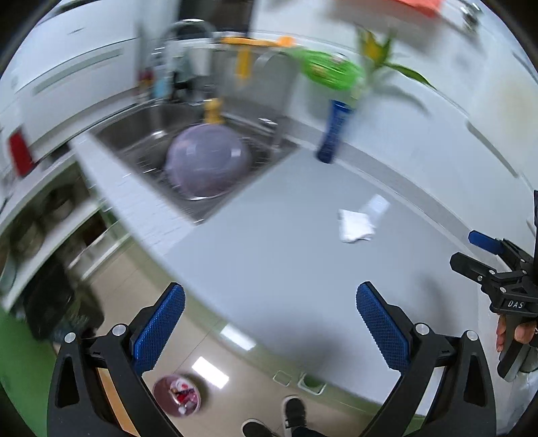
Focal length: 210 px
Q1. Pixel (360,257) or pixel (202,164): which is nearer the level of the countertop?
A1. Pixel (360,257)

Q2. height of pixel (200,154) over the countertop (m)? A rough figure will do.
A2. Approximately 0.04 m

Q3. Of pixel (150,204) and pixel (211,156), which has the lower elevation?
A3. Pixel (150,204)

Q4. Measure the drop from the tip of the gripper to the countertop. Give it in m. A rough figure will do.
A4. Approximately 0.16 m

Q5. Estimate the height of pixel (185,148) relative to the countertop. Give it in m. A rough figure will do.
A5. Approximately 0.05 m

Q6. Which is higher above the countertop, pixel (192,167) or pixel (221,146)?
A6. Pixel (221,146)

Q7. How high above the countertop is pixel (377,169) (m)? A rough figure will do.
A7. Approximately 0.03 m

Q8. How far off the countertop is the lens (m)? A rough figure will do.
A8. Approximately 0.29 m

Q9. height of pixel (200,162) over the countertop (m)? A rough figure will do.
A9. Approximately 0.03 m

